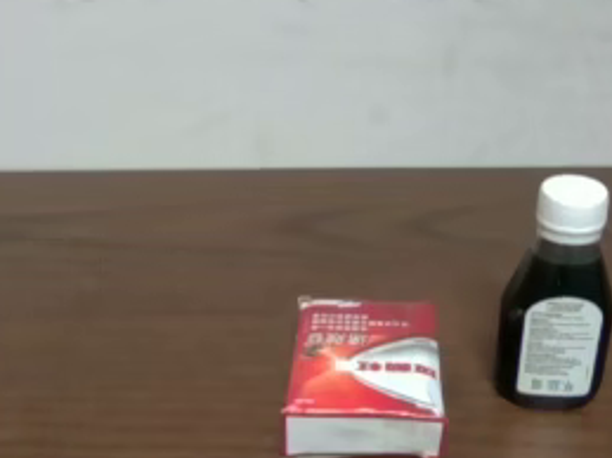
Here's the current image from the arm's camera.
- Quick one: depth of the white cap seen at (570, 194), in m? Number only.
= 0.326
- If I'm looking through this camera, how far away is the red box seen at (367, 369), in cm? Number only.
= 34.4
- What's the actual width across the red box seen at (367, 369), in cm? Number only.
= 6.6
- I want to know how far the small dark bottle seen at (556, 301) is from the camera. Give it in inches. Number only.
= 13.4
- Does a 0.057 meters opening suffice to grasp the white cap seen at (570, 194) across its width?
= yes
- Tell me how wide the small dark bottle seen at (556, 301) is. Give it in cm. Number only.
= 4.6
